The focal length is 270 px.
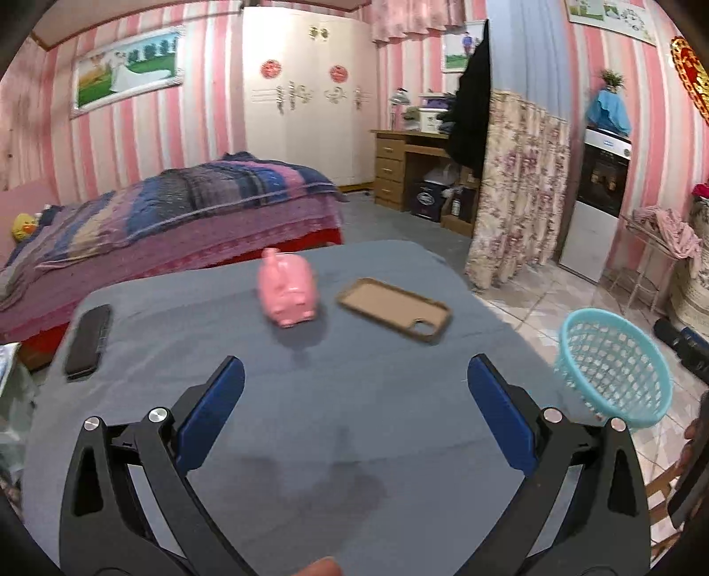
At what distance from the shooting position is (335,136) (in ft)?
8.590

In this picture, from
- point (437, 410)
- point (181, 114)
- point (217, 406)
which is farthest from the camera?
point (181, 114)

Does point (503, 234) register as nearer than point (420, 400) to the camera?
No

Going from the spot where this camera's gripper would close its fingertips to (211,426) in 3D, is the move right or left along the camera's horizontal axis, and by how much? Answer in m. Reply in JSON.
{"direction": "left", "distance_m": 0.049}

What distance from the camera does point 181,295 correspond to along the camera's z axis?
1.281ft

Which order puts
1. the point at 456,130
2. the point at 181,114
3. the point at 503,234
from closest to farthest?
the point at 503,234 < the point at 456,130 < the point at 181,114

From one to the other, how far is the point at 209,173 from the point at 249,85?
124.4 centimetres

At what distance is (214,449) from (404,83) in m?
3.238

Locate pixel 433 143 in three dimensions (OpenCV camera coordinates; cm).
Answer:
(63.5, -111.1, 193.7)

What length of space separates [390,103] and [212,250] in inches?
101.87

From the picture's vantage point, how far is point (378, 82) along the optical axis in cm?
258.2

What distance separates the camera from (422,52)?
6.596 feet

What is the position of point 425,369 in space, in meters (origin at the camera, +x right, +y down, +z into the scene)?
(0.078, 0.095, 0.282)

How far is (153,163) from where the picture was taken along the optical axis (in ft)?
6.825

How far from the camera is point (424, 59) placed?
79.94 inches

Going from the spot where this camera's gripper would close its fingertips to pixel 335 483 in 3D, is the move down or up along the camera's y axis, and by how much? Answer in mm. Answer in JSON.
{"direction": "down", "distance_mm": 129}

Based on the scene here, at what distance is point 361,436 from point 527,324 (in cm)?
116.3

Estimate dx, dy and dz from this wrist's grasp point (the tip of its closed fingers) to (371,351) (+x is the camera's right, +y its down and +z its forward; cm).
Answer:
(2.0, 4.4, 17.8)

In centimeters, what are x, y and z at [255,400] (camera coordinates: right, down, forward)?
(-10.0, 12.0, 24.7)

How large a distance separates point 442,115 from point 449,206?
2.401 ft

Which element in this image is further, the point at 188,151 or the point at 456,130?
the point at 188,151

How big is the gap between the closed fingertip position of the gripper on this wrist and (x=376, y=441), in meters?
0.135

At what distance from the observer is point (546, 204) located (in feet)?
4.001

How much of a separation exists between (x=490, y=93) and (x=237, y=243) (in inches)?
61.86

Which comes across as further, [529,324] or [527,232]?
[527,232]

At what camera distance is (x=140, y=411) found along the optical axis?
0.210 meters

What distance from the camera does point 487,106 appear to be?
3.897 ft
